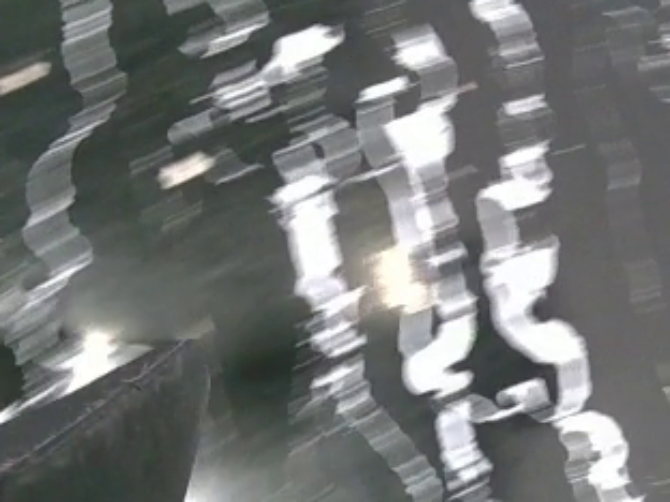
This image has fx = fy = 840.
The point at column 28, row 297 vs the point at column 464, row 325: is the first one nearer the camera? Yes
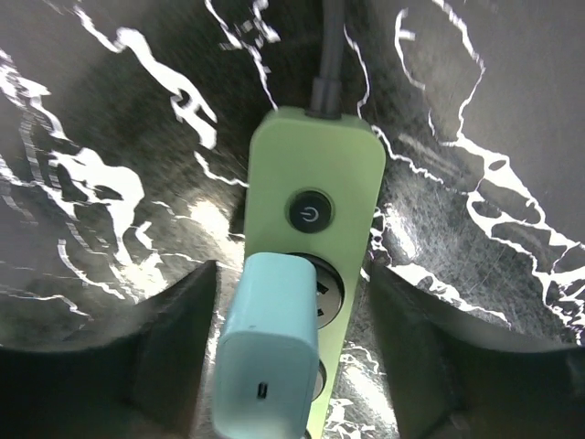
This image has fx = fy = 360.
The point at column 139, row 292 vs the point at column 324, row 155: is the first one nearer the camera? No
